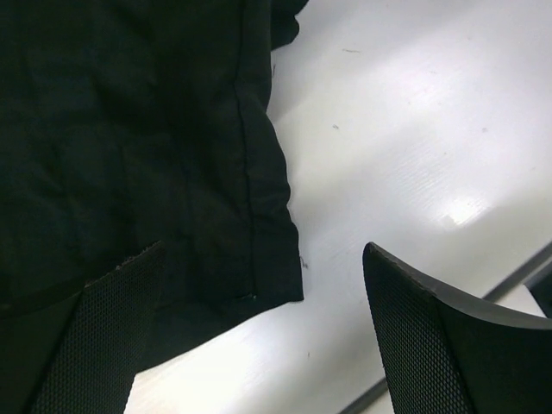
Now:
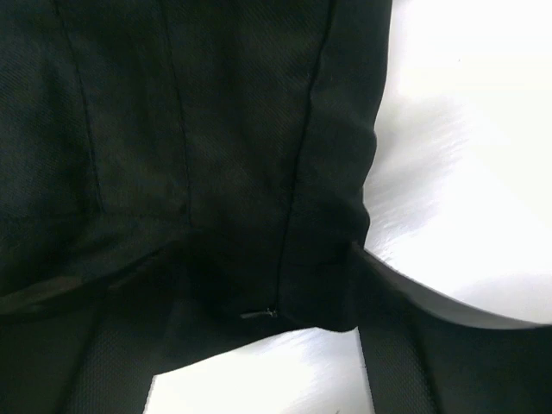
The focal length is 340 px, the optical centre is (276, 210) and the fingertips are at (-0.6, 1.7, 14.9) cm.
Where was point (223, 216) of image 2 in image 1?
[214, 243]
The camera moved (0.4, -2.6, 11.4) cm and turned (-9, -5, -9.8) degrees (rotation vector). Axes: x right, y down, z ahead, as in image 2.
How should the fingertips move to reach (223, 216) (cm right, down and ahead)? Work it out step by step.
Same point in image 1: (214, 243)
Lens distortion: small
Without the rotation = (214, 243) rotated by (9, 5, 9.8) degrees = (244, 181)
Disparity in y = 181 − 216 = -35 px
Pixels from centre = 181 − 210 = -29 px
Depth = (focal length × move down − pixels from centre × move ahead) ÷ disparity = (340 × (-2.6) − (-29) × 11.4) ÷ (-35) = (-884 − (-330.6)) ÷ (-35) = -553.4 ÷ (-35) = 15.8 cm
Right of the camera = (x − centre x) × depth ÷ focal length = (223 − 276) × 15.8 ÷ 340 = -2.5 cm
Down from the camera = (y − centre y) × depth ÷ focal length = (216 − 210) × 15.8 ÷ 340 = 0.3 cm
Offset = (right, down, depth) − fingertips = (-2.5, 0.3, 15.8) − (-0.6, 1.7, 14.9) = (-1.9, -1.4, 0.9) cm
Between the fingers? no
